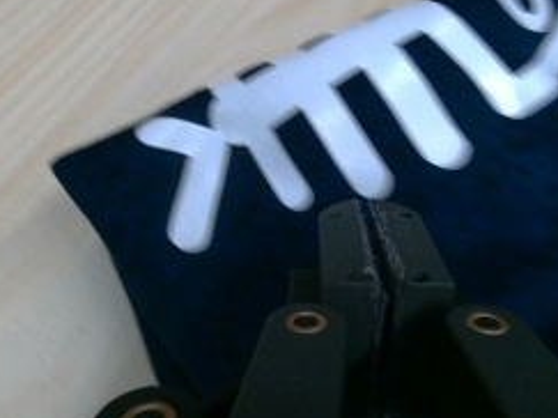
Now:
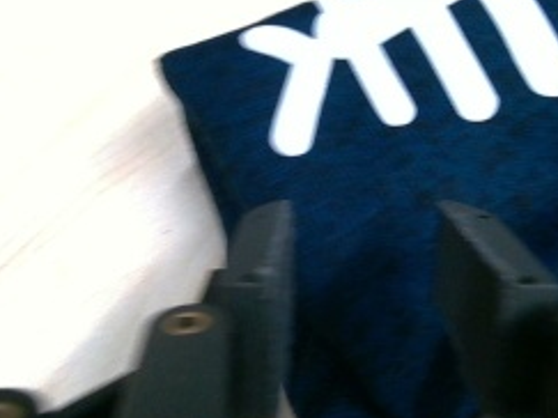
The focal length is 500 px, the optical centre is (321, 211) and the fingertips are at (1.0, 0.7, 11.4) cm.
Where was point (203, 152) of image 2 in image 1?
[110, 249]
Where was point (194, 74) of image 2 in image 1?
[89, 176]
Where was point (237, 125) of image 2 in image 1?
[134, 224]
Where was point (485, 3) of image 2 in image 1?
[373, 78]
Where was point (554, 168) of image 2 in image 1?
[462, 237]
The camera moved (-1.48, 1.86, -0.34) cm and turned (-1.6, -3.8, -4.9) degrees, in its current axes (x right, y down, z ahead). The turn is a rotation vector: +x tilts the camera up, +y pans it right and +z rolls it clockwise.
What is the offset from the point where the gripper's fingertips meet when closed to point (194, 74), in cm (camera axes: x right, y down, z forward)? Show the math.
Match in image 1: (89, 176)
Lens distortion: small
With the camera's turn undone = (89, 176) rotated by (1.6, 3.8, 4.9) degrees = (132, 145)
Shift in y = 145 - 74 = 71 px
Pixels from centre = 145 - 211 = -66 px
Depth = (focal length · move down - pixels from centre · move ahead) / shift = (500 · 1.86 - (-66) · (-0.34)) / 71 = (930 - 22.44) / 71 = 907.56 / 71 = 12.8 cm
Right of the camera = (x - centre x) · depth / focal length = (194 - 321) · 12.8 / 500 = -3.3 cm
Down from the camera = (y - centre y) · depth / focal length = (74 - 211) · 12.8 / 500 = -3.5 cm
From the fingertips = (right, down, depth) - fingertips = (-3.3, -3.5, 12.8) - (1.0, 0.7, 11.4) = (-4.3, -4.2, 1.4) cm
If I closed now, would that point be between the fingertips? no
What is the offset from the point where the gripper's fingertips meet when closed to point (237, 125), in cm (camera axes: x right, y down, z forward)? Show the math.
Match in image 1: (134, 224)
Lens distortion: small
With the camera's turn undone = (134, 224) rotated by (1.6, 3.8, 4.9) degrees = (171, 196)
Shift in y = 196 - 125 = 71 px
Pixels from centre = 196 - 211 = -15 px
Depth = (focal length · move down - pixels from centre · move ahead) / shift = (500 · 1.86 - (-15) · (-0.34)) / 71 = (930 - 5.1) / 71 = 924.9 / 71 = 13.0 cm
Right of the camera = (x - centre x) · depth / focal length = (237 - 321) · 13.0 / 500 = -2.2 cm
Down from the camera = (y - centre y) · depth / focal length = (125 - 211) · 13.0 / 500 = -2.2 cm
From the fingertips = (right, down, depth) - fingertips = (-2.2, -2.2, 13.0) - (1.0, 0.7, 11.4) = (-3.2, -2.9, 1.6) cm
If I closed now, would that point be between the fingertips? no
